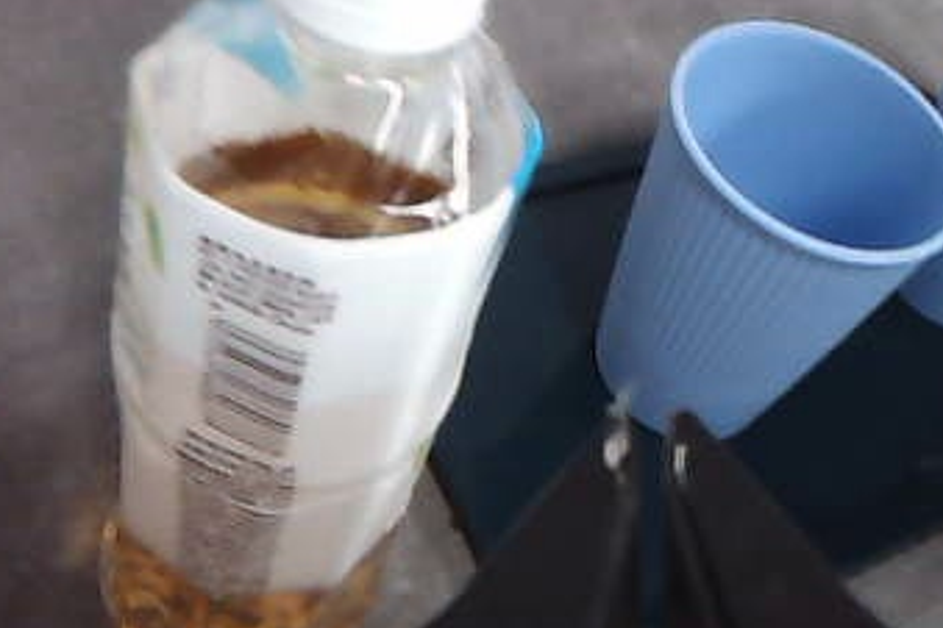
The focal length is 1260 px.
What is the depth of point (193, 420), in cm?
21.5
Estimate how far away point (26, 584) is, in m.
0.30
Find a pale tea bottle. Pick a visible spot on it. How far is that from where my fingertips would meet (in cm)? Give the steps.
Where the fingertips would meet: pixel (662, 455), depth ≈ 12.3 cm
Pale tea bottle: pixel (312, 265), depth ≈ 18.2 cm
Ahead = object depth - fingertip depth = 18.2 - 12.3 = 5.9 cm
Right of the fingertips ≈ -5.0 cm
Down from the fingertips ≈ -1.3 cm
Distance = √(ahead² + right² + down²) = √(5.9² + (-5.0)² + (-1.3)²) = 7.8 cm
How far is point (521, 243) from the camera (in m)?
0.41
